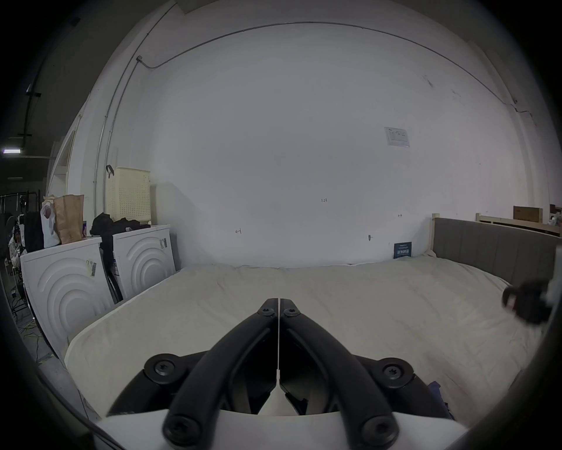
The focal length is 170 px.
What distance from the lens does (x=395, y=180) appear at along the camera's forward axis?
1.044 m

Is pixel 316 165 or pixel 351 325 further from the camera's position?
pixel 316 165

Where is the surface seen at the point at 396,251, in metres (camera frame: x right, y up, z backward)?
(0.895, -0.201, -1.089)

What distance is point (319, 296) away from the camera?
69.5 centimetres

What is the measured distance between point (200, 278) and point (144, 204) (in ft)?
2.856

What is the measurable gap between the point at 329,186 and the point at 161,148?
5.243 ft

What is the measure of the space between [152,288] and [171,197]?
0.870 metres

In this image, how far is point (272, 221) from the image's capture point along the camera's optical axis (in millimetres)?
1183

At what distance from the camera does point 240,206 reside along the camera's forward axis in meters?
1.203

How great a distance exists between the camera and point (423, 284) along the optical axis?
23.88 inches

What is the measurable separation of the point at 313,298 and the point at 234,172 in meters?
1.000

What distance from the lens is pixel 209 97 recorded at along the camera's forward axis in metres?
1.139

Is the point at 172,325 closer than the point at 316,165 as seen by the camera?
Yes

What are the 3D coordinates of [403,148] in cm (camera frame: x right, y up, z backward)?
(97.7, 62.1, -100.2)

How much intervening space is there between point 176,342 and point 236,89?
1.720 m

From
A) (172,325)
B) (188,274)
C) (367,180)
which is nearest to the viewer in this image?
(172,325)

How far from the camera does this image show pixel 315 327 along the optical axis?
0.237 feet

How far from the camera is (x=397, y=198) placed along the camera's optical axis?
105.5 cm

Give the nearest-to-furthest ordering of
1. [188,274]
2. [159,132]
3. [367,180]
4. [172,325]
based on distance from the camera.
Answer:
[172,325] → [188,274] → [367,180] → [159,132]

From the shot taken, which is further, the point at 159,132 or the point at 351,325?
the point at 159,132

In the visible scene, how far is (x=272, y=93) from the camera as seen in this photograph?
3.533 feet

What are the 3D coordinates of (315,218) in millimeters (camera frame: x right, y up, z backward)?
(240, 52, -1144)

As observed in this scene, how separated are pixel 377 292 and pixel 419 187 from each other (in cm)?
98.0
